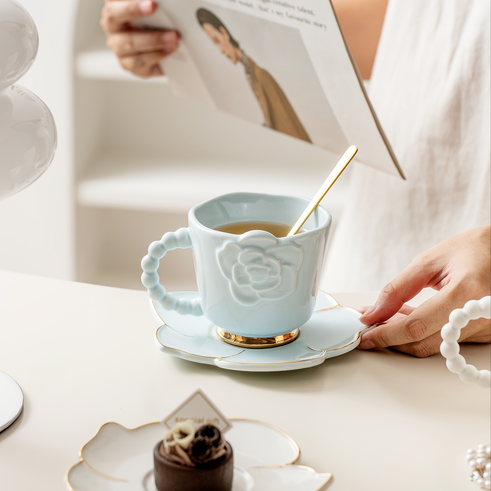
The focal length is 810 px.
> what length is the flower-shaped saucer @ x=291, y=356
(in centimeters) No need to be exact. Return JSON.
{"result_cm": 15}
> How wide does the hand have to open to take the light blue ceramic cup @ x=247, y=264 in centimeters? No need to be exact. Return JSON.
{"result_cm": 12}
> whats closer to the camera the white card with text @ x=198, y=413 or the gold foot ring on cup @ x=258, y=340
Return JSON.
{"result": "white card with text"}
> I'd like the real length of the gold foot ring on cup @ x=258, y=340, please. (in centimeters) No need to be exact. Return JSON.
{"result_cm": 6}
